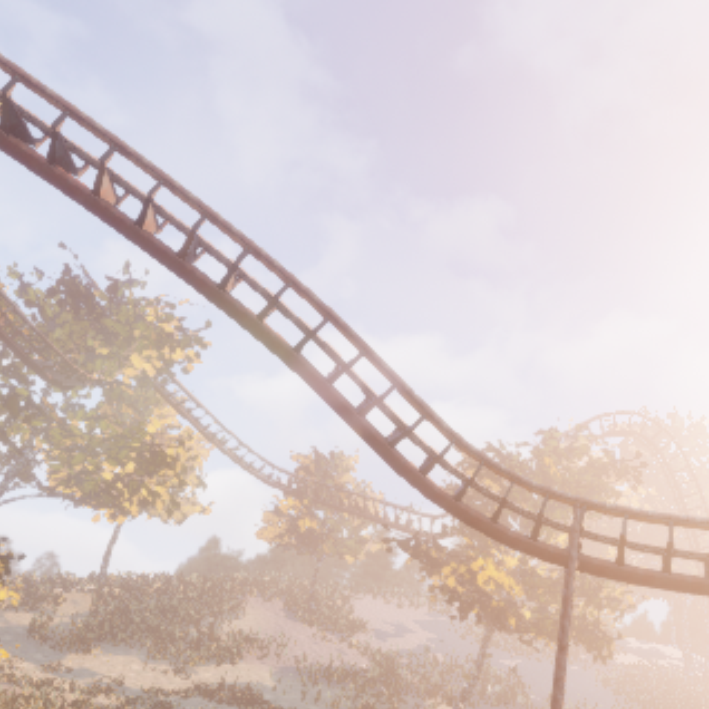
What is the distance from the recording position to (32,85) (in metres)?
13.2

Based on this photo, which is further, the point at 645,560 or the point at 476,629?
the point at 645,560

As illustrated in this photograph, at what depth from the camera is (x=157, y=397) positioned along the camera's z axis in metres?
55.8

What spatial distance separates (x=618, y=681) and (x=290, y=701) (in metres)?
28.5

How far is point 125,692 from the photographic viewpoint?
35064 millimetres

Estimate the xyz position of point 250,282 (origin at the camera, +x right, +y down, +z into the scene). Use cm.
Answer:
(-199, -149, 1556)

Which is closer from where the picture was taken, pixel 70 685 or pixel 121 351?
pixel 70 685

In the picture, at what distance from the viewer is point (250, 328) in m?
14.4

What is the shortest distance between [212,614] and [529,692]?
2182 cm

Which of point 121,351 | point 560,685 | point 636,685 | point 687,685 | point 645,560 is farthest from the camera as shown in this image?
point 645,560

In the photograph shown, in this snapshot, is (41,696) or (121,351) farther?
(121,351)

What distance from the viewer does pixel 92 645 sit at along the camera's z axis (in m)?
40.4

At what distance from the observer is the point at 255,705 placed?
118 feet

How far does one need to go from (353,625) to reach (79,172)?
148ft

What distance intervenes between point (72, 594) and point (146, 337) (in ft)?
71.0

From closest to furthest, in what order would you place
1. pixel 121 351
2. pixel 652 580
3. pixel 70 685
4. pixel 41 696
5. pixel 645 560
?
pixel 652 580 → pixel 41 696 → pixel 70 685 → pixel 121 351 → pixel 645 560

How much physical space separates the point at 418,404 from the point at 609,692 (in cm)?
4614

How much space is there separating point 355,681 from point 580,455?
768 inches

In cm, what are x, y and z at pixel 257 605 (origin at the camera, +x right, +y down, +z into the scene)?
(-668, 1898, 5586)

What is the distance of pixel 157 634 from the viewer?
44330mm

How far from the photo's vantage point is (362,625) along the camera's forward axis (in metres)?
54.5

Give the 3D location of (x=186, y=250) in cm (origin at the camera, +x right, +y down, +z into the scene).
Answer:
(-294, -190, 1401)

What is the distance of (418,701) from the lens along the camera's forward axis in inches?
1581
